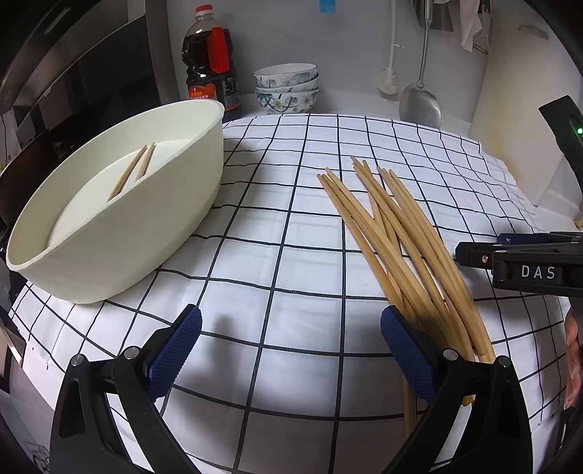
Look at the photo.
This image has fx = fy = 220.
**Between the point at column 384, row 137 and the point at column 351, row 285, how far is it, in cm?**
Approximately 26.3 cm.

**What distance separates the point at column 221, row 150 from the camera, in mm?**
Estimated at 183 mm.

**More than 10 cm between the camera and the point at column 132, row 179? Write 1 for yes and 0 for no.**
1

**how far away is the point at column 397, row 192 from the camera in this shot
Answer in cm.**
Somewhere near 20.7 cm.

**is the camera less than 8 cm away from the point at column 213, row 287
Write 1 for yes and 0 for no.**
0

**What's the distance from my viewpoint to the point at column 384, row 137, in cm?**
Looks like 29.5 cm.

